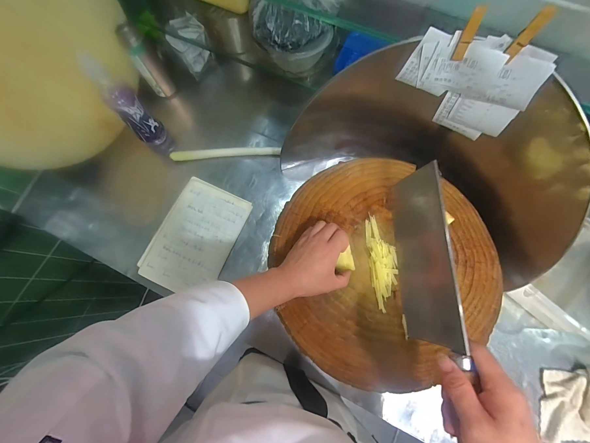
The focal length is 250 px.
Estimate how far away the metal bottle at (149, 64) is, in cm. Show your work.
Opposite edges: (121, 23), (170, 97)
Actual size ≈ 22.8 cm
Size in the image = √((170 - 121)² + (97 - 23)²) = 89 px
Distance = focal length · actual size / size in the image = 250 · 22.8 / 89 = 64.0 cm
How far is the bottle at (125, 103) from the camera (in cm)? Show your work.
Opposite edges: (78, 53), (171, 151)
Actual size ≈ 31.7 cm
Size in the image = √((171 - 78)² + (151 - 53)²) = 135 px
Distance = focal length · actual size / size in the image = 250 · 31.7 / 135 = 58.7 cm
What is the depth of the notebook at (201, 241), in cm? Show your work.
Opposite edges: (218, 187), (168, 289)
Actual size ≈ 27.0 cm
Size in the image = √((218 - 168)² + (289 - 187)²) = 114 px
Distance = focal length · actual size / size in the image = 250 · 27.0 / 114 = 59.2 cm
